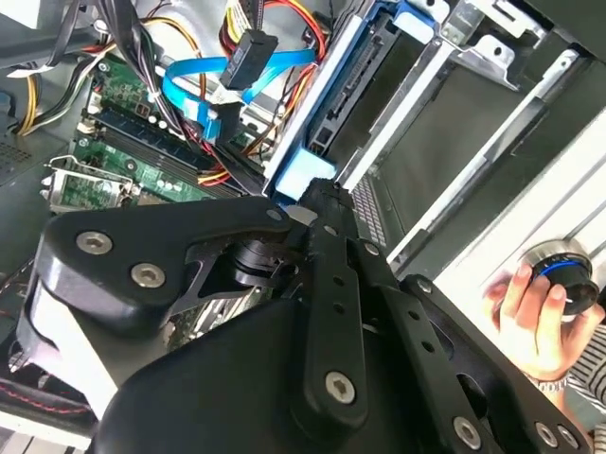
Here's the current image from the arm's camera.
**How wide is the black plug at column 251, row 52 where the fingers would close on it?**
1.3 centimeters

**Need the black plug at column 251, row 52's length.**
2.4 centimeters

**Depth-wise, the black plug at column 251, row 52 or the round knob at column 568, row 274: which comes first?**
The black plug

